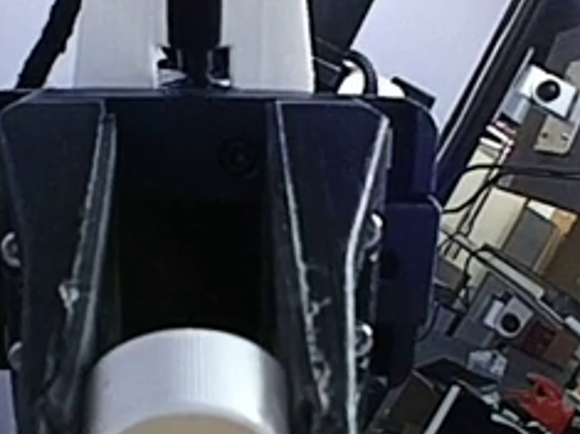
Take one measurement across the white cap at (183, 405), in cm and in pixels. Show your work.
Actual size ≈ 2.3 cm
Endpoints: (90, 394), (284, 417)
Size in the image = sqrt((284 - 90)^2 + (417 - 394)^2) = 195 px
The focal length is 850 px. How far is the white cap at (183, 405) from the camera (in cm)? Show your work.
Distance from the camera = focal length * actual size / size in the image = 850 * 2.3 / 195 = 10.0 cm
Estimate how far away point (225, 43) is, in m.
0.159
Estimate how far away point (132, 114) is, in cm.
15.1
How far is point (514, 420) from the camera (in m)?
3.656
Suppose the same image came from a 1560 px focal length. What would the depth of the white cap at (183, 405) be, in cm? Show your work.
Distance from the camera = focal length * actual size / size in the image = 1560 * 2.3 / 195 = 18.4 cm
